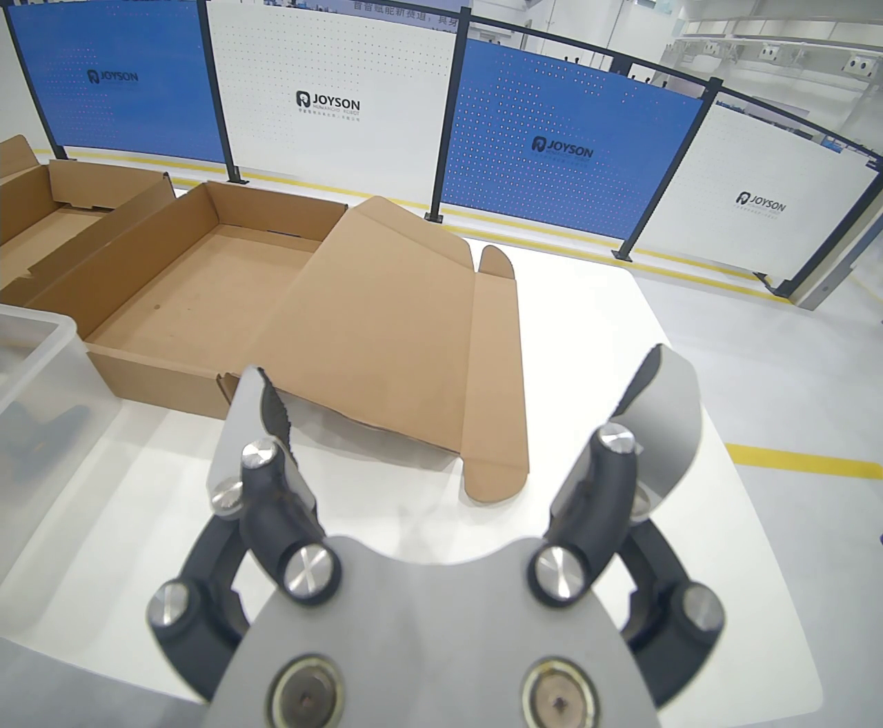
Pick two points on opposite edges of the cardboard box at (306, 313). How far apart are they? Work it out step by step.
Actual span ~ 48.5 cm
Edges: (96, 252), (521, 376)
Span in pixels = sqrt((521 - 96)**2 + (376 - 252)**2) = 443 px
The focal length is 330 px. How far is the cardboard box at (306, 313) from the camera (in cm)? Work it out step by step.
Distance from the camera = focal length * actual span / span in pixels = 330 * 48.5 / 443 = 36.1 cm
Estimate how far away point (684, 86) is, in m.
1.838
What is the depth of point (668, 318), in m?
2.012
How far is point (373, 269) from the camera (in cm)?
39.6
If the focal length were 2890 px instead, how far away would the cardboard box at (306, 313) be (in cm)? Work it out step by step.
Distance from the camera = focal length * actual span / span in pixels = 2890 * 48.5 / 443 = 316.4 cm
